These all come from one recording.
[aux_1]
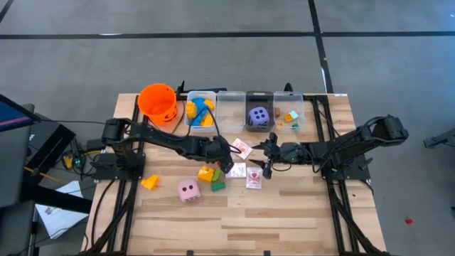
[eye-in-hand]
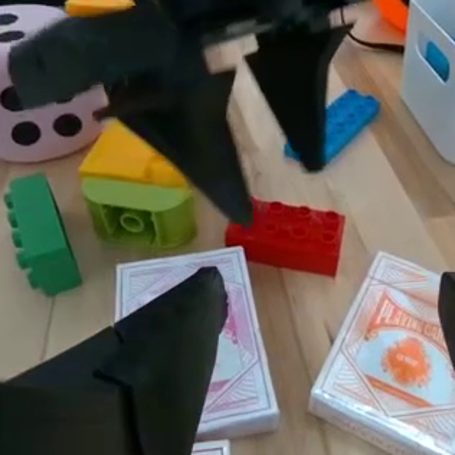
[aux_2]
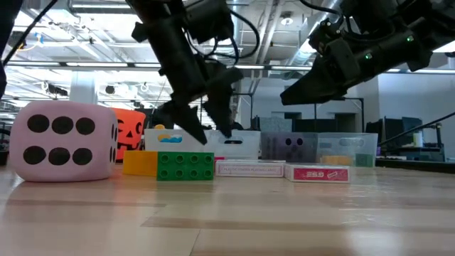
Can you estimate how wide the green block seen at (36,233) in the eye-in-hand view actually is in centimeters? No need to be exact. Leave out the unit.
3
